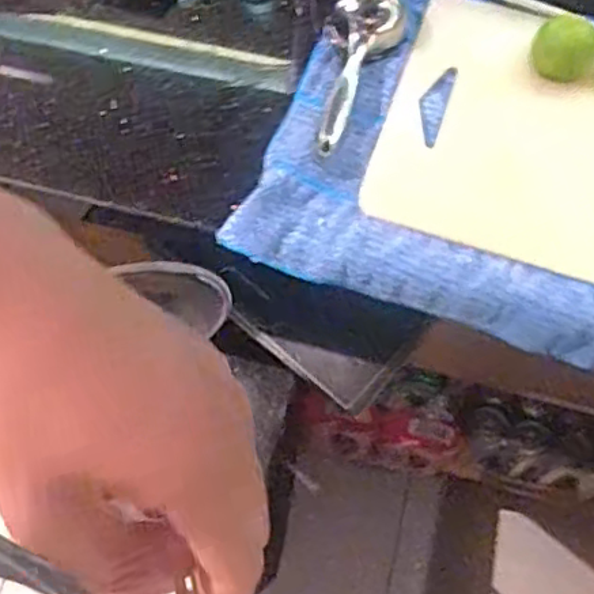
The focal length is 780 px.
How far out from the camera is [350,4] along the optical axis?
670 millimetres

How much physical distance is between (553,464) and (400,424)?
0.237m

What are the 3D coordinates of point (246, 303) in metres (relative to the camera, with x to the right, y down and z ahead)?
(-0.054, 0.007, 0.840)

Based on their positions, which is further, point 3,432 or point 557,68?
point 557,68

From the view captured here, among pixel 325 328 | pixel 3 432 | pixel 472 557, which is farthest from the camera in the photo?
pixel 472 557

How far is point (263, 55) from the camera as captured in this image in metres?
1.062

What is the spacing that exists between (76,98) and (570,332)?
0.779 m

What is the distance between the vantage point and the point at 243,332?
2.796 feet

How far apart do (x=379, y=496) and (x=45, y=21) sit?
0.880 meters

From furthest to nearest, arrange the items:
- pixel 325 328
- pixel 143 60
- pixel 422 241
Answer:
pixel 143 60 → pixel 325 328 → pixel 422 241

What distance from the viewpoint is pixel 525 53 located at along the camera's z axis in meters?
0.671

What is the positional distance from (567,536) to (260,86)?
2.896 feet

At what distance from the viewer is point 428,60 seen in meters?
0.703

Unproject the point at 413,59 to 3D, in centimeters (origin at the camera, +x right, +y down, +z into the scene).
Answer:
(10.7, -21.7, 70.5)

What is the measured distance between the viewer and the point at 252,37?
1047 mm

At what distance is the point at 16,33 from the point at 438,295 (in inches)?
29.07

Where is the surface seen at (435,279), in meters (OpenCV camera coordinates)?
(0.108, -0.014, 0.618)

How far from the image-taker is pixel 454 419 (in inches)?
45.22

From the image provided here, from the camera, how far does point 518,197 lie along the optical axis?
728mm

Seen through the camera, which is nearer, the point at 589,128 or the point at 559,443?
the point at 589,128

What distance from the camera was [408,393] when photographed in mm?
1098

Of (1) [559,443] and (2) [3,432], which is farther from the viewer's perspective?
(1) [559,443]

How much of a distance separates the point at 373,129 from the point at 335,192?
0.070m
